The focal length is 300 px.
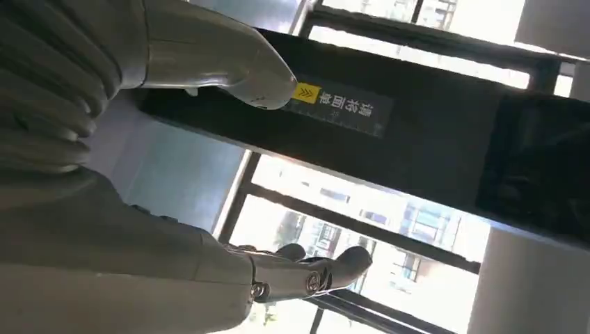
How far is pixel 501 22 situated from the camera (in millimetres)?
2580

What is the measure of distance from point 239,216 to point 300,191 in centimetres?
56.8

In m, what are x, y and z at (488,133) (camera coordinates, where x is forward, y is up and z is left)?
(0.307, 0.036, -0.198)

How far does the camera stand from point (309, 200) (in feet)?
8.443

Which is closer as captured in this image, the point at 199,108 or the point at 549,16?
the point at 199,108

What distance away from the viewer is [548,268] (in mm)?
1870

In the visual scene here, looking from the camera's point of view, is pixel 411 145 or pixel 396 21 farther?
pixel 396 21

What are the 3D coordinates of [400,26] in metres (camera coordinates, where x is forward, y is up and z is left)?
(2.709, 1.285, -0.948)

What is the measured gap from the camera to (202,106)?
36.7cm

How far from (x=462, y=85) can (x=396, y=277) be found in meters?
2.291

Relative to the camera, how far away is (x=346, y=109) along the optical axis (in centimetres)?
33.5

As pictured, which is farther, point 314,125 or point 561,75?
point 561,75

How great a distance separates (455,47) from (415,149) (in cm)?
281.3

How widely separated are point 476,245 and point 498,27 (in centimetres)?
186.8

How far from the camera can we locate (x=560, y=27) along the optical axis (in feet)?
7.798

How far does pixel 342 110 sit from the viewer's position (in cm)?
33.6

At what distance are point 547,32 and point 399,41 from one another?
1.128 m

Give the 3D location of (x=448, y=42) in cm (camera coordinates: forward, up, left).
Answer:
(260.6, 110.5, -133.2)

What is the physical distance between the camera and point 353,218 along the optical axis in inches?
97.61

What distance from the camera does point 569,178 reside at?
0.949 ft

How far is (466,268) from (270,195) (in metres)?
1.626
